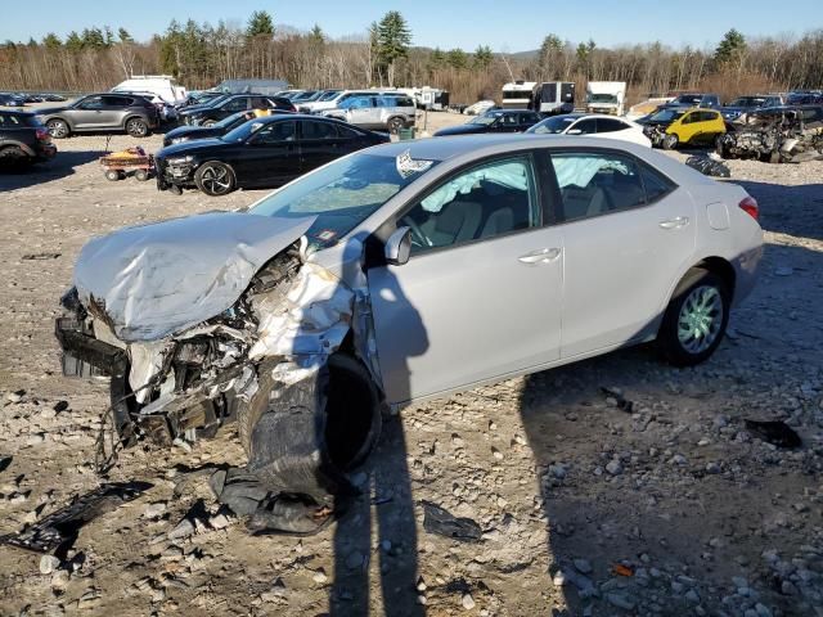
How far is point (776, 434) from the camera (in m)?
3.723
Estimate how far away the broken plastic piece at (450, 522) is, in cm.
298.2
